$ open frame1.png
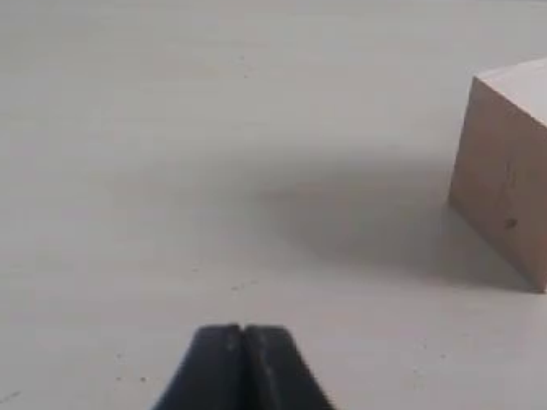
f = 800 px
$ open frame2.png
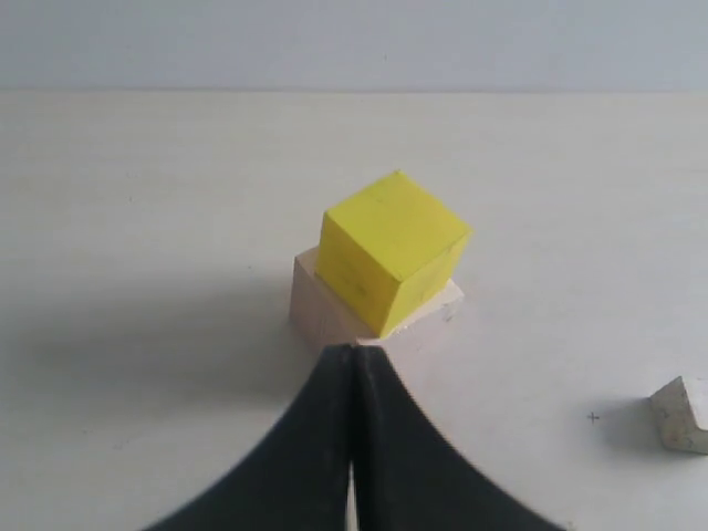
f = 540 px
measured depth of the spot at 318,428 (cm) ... 8.2
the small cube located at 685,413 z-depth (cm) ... 37.4
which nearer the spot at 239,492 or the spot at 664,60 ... spot at 239,492
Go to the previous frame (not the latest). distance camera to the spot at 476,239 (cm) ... 41.7
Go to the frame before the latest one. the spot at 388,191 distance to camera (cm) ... 44.6
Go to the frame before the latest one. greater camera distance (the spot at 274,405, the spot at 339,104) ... spot at 339,104
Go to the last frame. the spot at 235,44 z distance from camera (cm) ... 53.3
